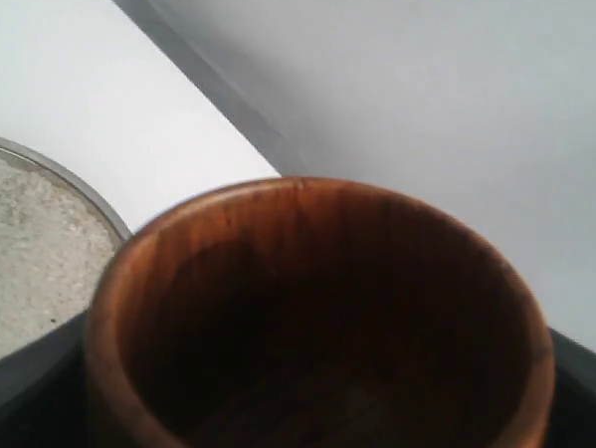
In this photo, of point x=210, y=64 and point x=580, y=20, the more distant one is point x=210, y=64.
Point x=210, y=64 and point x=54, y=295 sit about 12.0 inches from each other.
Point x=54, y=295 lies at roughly 11.5 inches from the camera.
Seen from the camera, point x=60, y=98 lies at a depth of 14.8 inches.
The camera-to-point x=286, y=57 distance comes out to 17.7 inches.
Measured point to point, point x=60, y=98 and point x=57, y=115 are 0.7 inches apart.
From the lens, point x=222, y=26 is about 18.5 inches away.
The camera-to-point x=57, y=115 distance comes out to 14.5 inches.
